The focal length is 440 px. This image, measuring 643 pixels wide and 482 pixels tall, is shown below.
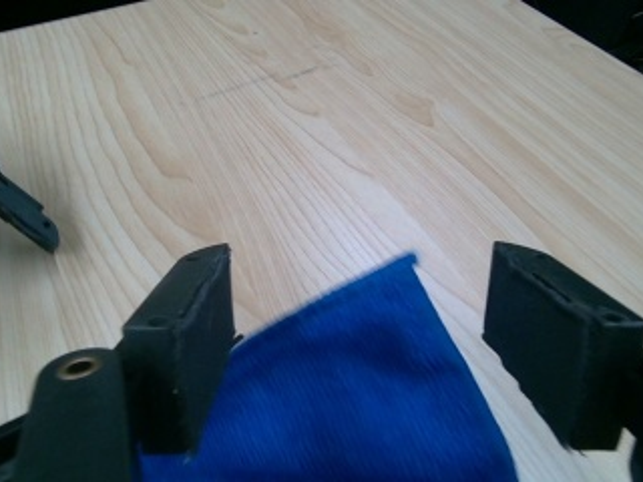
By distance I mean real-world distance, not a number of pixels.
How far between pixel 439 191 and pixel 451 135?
5.3cm

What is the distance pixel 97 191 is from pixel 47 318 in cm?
8.0

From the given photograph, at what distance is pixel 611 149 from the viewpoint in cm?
28.4

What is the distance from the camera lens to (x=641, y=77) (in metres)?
0.332

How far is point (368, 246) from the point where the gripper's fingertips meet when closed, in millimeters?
123

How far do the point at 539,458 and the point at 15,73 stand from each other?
40.1 centimetres

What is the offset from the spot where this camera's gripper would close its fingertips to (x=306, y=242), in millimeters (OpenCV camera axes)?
(-17, -6, 122)

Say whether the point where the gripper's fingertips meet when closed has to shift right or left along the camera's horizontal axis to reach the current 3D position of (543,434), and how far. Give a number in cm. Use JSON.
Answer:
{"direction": "right", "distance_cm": 8.3}

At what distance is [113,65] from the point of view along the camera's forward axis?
32.4 cm

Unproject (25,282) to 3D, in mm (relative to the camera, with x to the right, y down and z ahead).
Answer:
(-147, 21, 216)

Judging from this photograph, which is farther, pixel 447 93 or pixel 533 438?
pixel 447 93

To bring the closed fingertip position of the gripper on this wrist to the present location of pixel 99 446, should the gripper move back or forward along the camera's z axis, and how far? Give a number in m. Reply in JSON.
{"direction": "back", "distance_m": 0.063}

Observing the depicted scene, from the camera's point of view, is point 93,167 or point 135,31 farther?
point 135,31

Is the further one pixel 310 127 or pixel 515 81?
pixel 515 81

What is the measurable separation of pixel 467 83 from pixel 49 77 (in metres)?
0.305

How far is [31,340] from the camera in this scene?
19.9cm

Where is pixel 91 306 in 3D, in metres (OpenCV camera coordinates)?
(-0.110, 0.031, 0.209)

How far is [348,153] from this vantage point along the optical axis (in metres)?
0.275

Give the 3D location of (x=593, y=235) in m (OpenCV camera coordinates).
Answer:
(0.152, -0.003, 0.242)

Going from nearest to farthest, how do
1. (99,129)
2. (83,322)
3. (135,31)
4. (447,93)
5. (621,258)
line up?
(83,322) → (621,258) → (99,129) → (447,93) → (135,31)

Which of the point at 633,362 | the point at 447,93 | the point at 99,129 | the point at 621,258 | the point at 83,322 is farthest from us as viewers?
the point at 447,93

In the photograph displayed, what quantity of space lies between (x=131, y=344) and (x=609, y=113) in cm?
35.0

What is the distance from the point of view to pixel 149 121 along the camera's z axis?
28.9 cm

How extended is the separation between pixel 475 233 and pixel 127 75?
0.872 feet

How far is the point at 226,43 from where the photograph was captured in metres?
0.345

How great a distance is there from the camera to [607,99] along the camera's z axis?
31.5cm

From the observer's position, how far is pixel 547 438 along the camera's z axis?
179mm
